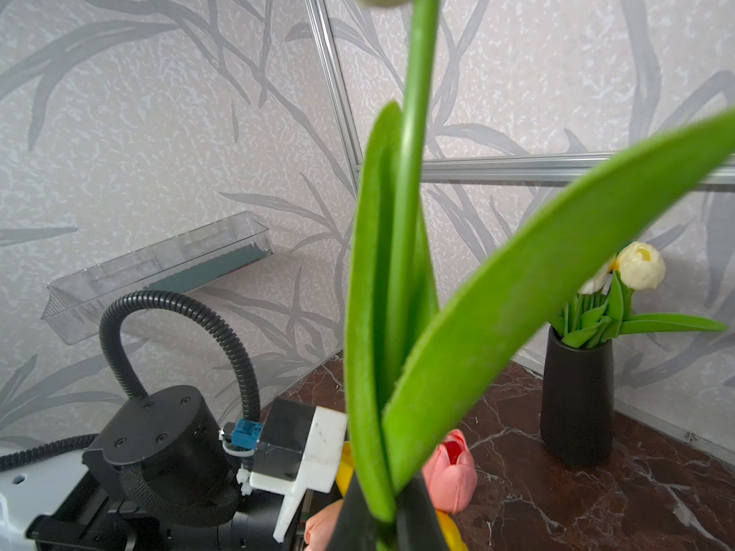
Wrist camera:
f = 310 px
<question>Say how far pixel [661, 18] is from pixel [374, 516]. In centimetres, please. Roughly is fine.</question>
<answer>About 50 centimetres</answer>
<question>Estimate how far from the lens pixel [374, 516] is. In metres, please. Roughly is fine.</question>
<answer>About 0.07 metres</answer>
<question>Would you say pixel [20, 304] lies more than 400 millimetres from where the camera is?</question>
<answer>Yes</answer>
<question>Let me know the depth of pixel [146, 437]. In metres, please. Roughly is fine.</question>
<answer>About 0.20 metres</answer>
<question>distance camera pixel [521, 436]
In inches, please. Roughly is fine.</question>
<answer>About 20 inches</answer>
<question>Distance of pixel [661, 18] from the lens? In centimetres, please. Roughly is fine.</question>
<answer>About 32 centimetres</answer>
